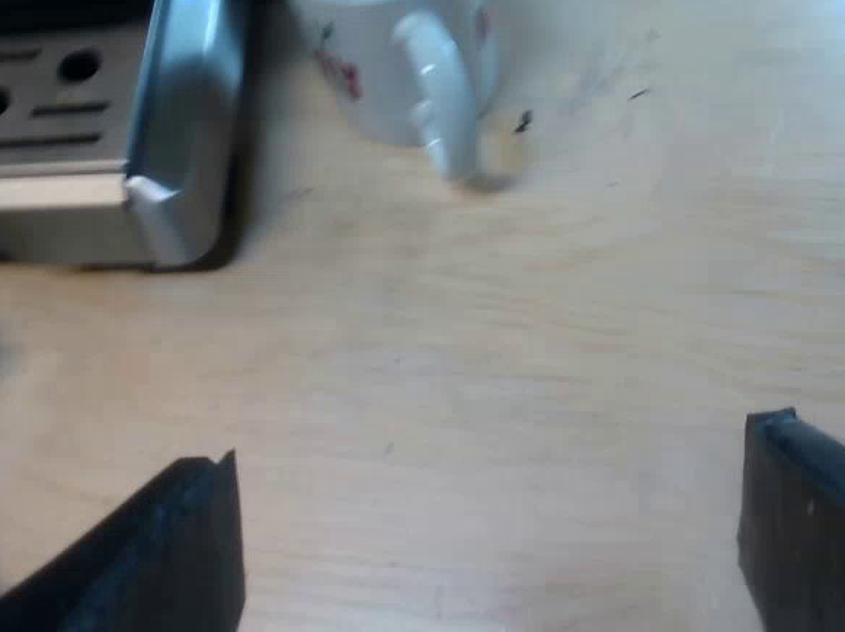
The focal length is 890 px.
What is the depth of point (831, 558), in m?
0.09
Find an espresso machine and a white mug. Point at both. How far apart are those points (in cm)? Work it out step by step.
Espresso machine: at (118, 35), depth ≈ 38.6 cm
White mug: at (391, 7), depth ≈ 33.1 cm
Offset in the image plane ≈ 12.2 cm
Depth offset = 38.6 - 33.1 = 5.5 cm
Total distance = √(offset in the image plane² + depth offset²) = √(12.2² + 5.5²) = 13.4 cm
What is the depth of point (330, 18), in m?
0.34
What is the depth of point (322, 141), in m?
0.42
